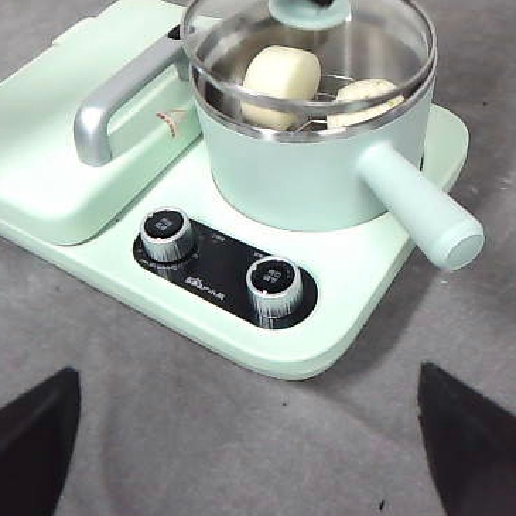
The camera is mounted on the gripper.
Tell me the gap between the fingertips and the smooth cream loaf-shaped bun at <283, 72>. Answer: 331 millimetres
